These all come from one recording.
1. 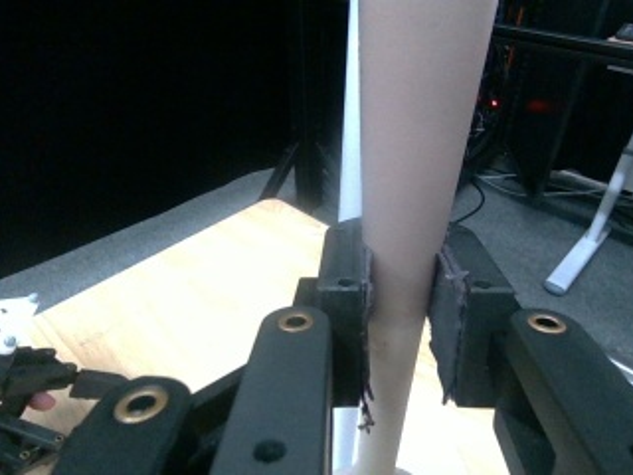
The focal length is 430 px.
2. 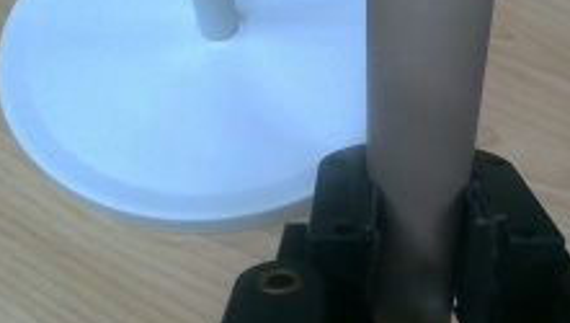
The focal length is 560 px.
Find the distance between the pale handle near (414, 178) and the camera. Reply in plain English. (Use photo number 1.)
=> Estimated at 0.073 m.
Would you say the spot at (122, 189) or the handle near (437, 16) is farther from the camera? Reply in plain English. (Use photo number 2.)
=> Looks like the spot at (122, 189).
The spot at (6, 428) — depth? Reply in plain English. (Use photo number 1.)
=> About 0.300 m from the camera.
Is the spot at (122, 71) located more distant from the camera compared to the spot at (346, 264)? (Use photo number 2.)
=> yep
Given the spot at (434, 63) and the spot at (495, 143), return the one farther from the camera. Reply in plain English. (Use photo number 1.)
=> The farther one is the spot at (495, 143).
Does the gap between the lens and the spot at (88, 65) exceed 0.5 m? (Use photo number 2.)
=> nope
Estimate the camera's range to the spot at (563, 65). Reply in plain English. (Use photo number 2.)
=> 0.273 m.
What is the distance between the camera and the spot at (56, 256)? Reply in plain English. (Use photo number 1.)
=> About 1.367 m.
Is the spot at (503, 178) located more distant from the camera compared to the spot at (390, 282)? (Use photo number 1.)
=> yep
